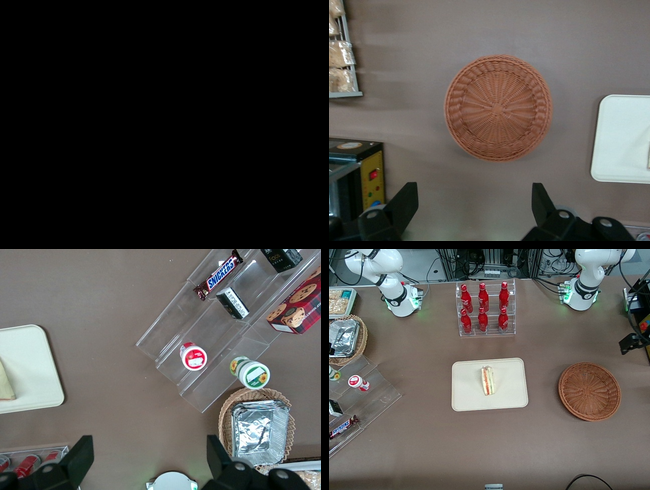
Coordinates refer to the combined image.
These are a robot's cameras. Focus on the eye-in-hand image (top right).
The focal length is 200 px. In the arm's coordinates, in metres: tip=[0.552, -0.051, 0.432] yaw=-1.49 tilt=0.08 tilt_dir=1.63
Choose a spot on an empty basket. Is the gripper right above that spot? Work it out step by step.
Empty basket: pixel (499, 107)
Where the gripper would land: (496, 117)
Offset right in the image ≈ 0.007 m
Offset up in the image ≈ 0.029 m
Image right, in the arm's axes = (cos(yaw), sin(yaw)) = (cos(-1.49), sin(-1.49)) = (0.081, -0.997)
Image up, in the arm's axes = (-sin(yaw), cos(yaw)) = (0.997, 0.081)
Move = offset right × image right + offset up × image up = 0.007 × (0.081, -0.997) + 0.029 × (0.997, 0.081) = (0.029, -0.005) m
Target = tip + move = (0.552, -0.051) + (0.029, -0.005) = (0.581, -0.056) m
Distance to move = √(0.029² + (-0.005)²) = 0.029 m
Lined up (within 0.02 m)? 0.029 ≥ 0.02, so no
